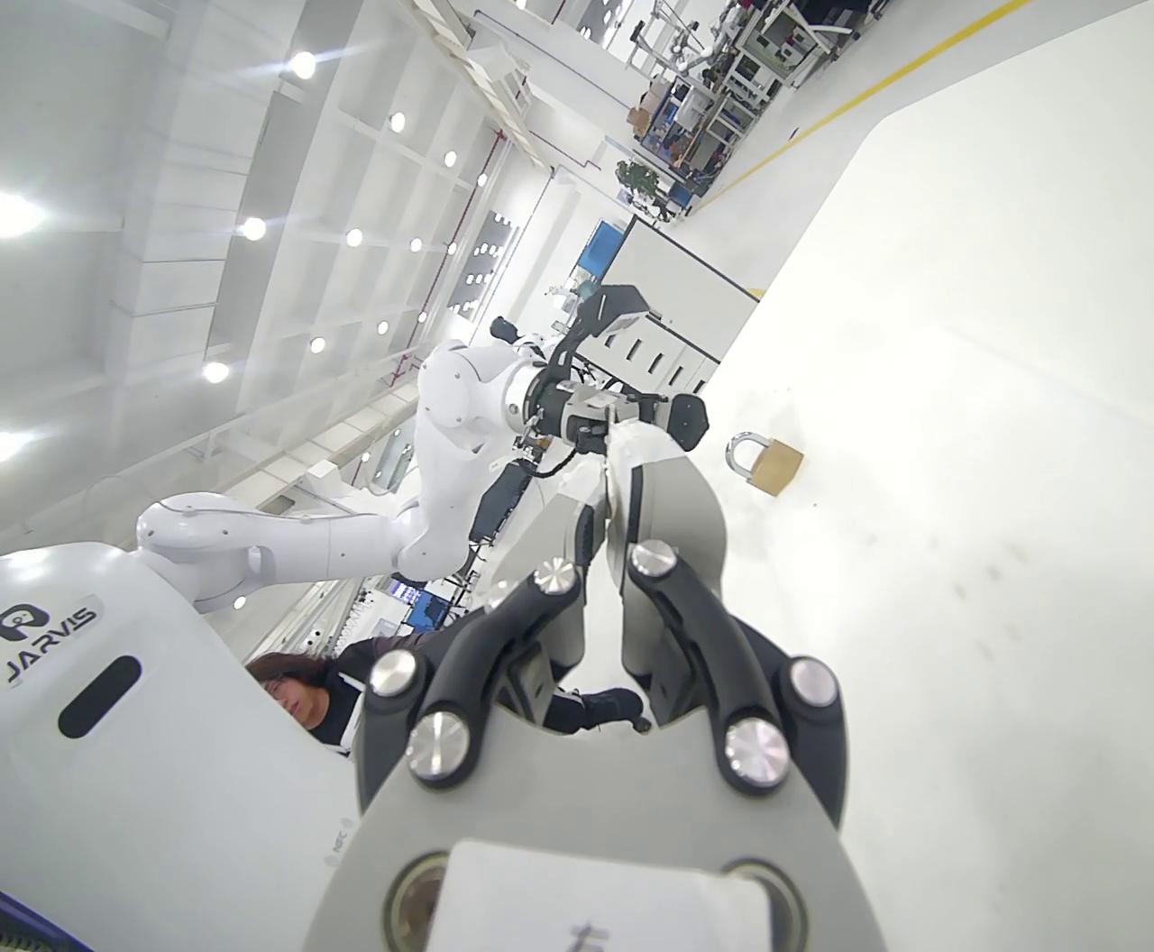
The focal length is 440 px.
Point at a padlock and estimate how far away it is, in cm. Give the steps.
Position in the image: (779, 461)
Endpoints: (750, 482), (772, 439)
Span in pixels = √((772 − 750)² + (482 − 439)²) = 48 px
True span ≈ 4.1 cm
Depth = focal length × true span / span in pixels = 440 × 4.1 / 48 = 37.6 cm
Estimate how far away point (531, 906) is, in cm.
4.4
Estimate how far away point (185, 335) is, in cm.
301.6
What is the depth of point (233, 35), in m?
2.224
